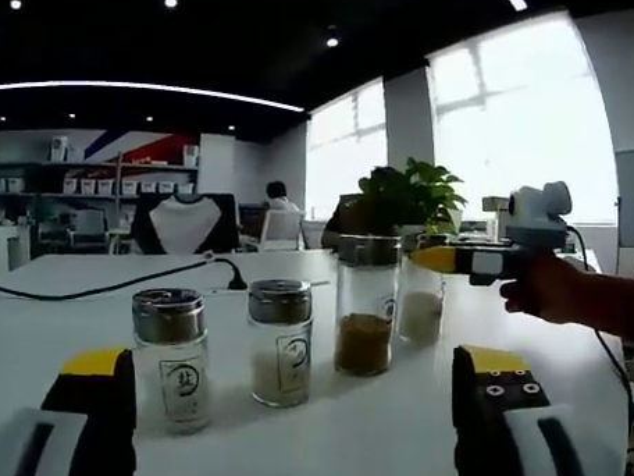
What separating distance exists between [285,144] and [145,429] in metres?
5.206

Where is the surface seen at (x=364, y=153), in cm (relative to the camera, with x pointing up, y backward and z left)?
(102.5, -345.2, -59.9)

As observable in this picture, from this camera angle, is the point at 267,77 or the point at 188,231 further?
the point at 267,77

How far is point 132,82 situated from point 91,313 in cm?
364.4

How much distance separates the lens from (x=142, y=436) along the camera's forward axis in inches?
4.90

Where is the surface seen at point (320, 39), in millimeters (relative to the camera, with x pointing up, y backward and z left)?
(2171, -2683, -76)

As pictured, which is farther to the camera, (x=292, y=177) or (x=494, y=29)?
(x=292, y=177)

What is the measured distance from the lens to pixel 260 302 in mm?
186

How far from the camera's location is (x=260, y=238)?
2.697 metres

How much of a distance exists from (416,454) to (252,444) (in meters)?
0.098

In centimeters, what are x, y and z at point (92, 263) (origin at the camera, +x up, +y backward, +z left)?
(-8.5, -66.7, 65.2)

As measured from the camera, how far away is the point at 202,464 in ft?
0.380

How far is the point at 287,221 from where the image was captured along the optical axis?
273.4 centimetres

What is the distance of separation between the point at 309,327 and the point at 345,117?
12.974ft

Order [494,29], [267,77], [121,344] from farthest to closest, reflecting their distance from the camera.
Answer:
[267,77] > [494,29] > [121,344]

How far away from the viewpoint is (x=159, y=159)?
4.467m

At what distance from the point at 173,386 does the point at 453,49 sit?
3.221 metres

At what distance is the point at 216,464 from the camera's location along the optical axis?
118 millimetres

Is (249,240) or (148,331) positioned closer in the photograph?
(148,331)

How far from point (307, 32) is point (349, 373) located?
327.7 centimetres

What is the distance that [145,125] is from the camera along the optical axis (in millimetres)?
4372

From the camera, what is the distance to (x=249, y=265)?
2.790 ft

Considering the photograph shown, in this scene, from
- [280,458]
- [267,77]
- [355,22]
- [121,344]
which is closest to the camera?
[280,458]
